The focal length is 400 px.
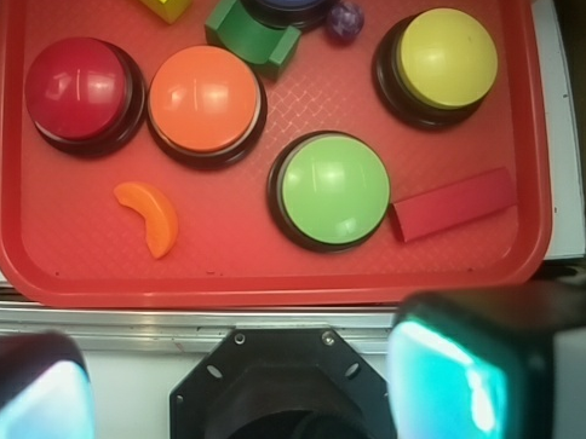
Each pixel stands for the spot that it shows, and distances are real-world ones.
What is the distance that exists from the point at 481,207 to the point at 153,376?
0.266 m

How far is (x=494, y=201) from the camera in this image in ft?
1.001

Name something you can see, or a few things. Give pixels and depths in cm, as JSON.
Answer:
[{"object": "red button", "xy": [84, 94], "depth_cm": 23.8}, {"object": "red tray", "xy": [34, 270], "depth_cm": 26.0}, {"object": "green button", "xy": [333, 190], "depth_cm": 26.3}, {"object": "small purple ball", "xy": [343, 19], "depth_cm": 27.6}, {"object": "red block", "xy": [452, 204], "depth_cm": 29.8}, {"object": "orange button", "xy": [205, 104], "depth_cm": 25.0}]

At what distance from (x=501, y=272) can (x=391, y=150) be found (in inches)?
4.83

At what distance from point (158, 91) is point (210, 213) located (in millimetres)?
90

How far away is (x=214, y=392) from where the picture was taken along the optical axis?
0.821 ft

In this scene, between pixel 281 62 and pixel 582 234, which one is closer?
pixel 281 62

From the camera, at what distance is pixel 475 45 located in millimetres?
281

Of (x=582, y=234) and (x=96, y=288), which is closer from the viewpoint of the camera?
(x=96, y=288)

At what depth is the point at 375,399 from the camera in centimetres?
26.3

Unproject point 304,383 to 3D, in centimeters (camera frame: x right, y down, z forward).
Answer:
(0.7, 9.4, 22.9)

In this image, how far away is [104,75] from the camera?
0.791 feet

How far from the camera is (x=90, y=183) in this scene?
0.889 feet

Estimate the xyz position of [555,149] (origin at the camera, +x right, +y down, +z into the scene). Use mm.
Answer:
(224, -59, 350)

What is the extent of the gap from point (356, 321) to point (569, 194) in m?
0.222

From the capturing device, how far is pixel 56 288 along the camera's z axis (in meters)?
0.258

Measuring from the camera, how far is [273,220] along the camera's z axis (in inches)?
11.36
